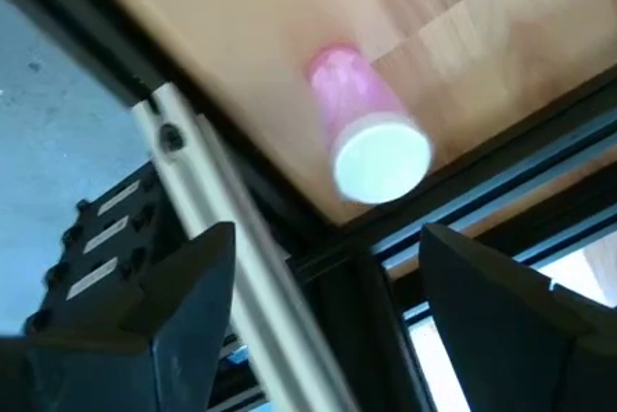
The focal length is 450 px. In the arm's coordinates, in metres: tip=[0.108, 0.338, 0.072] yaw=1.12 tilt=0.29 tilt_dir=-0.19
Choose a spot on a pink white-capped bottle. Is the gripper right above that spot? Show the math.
Pink white-capped bottle: pixel (355, 121)
Where the gripper would land: (305, 89)
Gap right in the image ≈ 0.008 m
Gap up in the image ≈ 0.017 m (measured parallel to the ground, though from here the point appears below the landing spot)
Image right, in the arm's axes = (cos(yaw), sin(yaw)) = (cos(1.12), sin(1.12)) = (0.436, 0.900)
Image up, in the arm's axes = (-sin(yaw), cos(yaw)) = (-0.900, 0.436)
Move = gap right * image right + gap up * image up = 0.008 * (0.436, 0.900) + 0.017 * (-0.900, 0.436) = (-0.012, 0.015) m
Target = tip + move = (0.108, 0.338) + (-0.012, 0.015) = (0.096, 0.353) m
Distance to move = sqrt((-0.012)^2 + 0.015^2) = 0.019 m
Lined up (within 0.02 m)? 0.019 < 0.02, so yes
